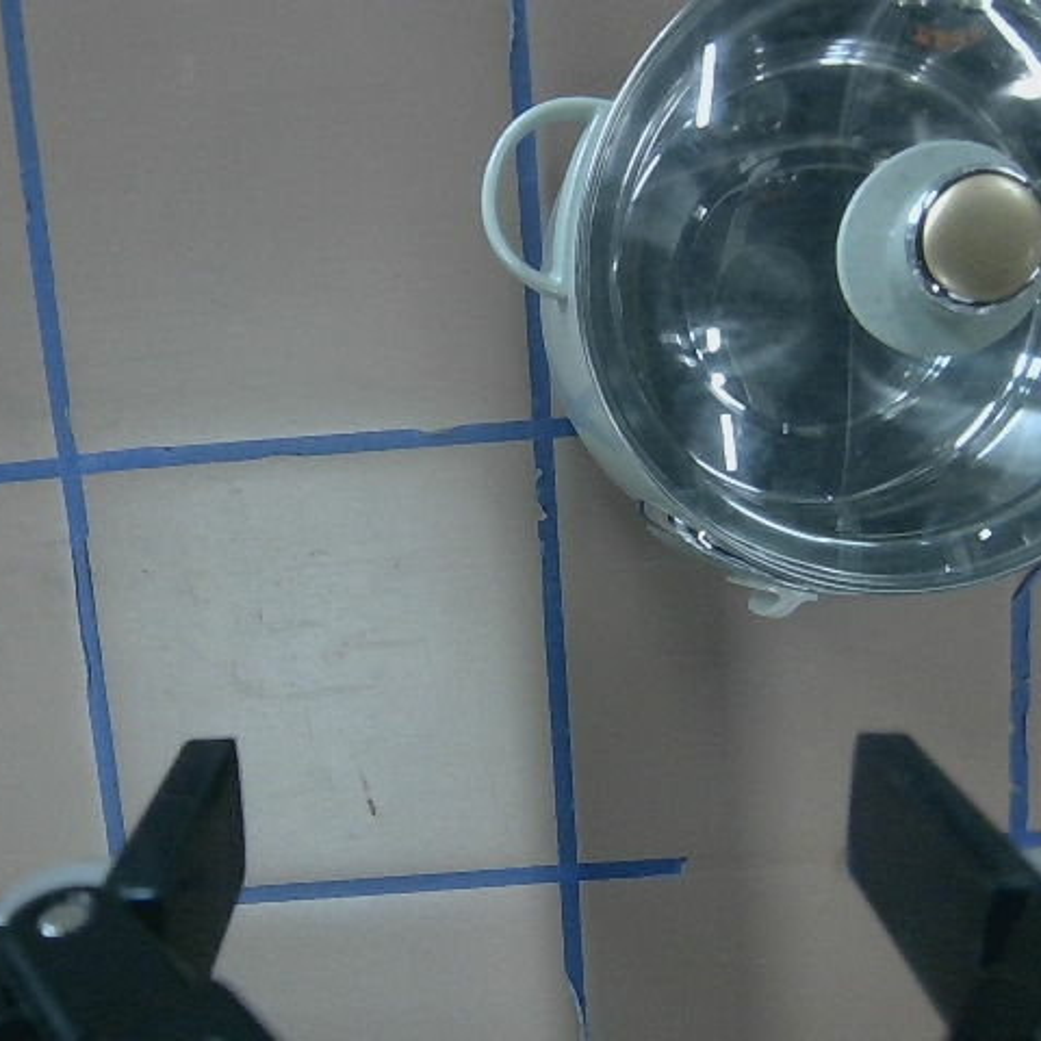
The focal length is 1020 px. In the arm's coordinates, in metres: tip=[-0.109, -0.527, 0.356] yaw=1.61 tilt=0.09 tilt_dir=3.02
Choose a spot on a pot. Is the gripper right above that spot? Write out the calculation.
Pot: at (764, 395)
Going straight down, the gripper lands at: (500, 511)
Gap right in the image ≈ 0.109 m
Gap up in the image ≈ 0.057 m
Image right, in the arm's axes = (cos(yaw), sin(yaw)) = (cos(1.61), sin(1.61)) = (-0.039, 0.999)
Image up, in the arm's axes = (-sin(yaw), cos(yaw)) = (-0.999, -0.039)
Move = gap right × image right + gap up × image up = 0.109 × (-0.039, 0.999) + 0.057 × (-0.999, -0.039) = (-0.061, 0.107) m
Goal = tip + move = (-0.109, -0.527) + (-0.061, 0.107) = (-0.170, -0.420) m
Length of the move = √((-0.061)² + 0.107²) = 0.123 m
Lined up (within 0.02 m)? 0.123 ≥ 0.02, so no
